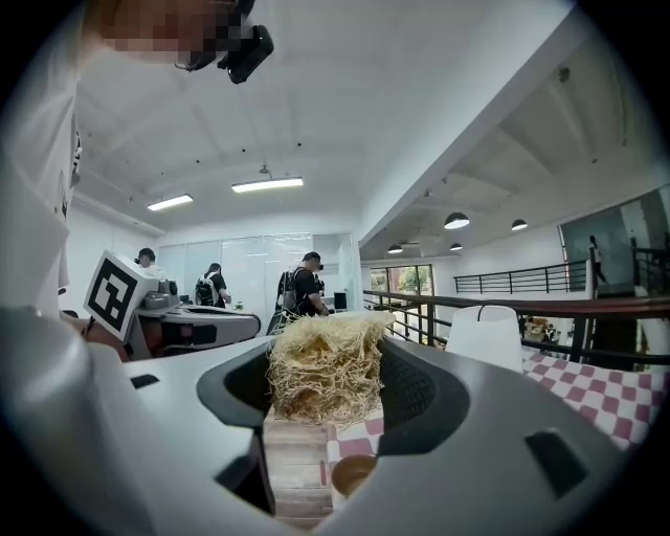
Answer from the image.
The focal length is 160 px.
**Question:** How far away from the viewer does point x=421, y=282 sit, in m? Number only.
**Answer:** 7.20

**Question:** If I'm looking through this camera, how far away is point x=402, y=207, in m? Number only.
**Answer:** 1.98

**Question:** Measure how far point x=421, y=282 and point x=475, y=269 are from each other. Use m. Number only.
**Answer:** 2.58

**Question:** Where along the depth axis is point x=475, y=269, counting from the camera, in m? Number only.
**Answer:** 5.46

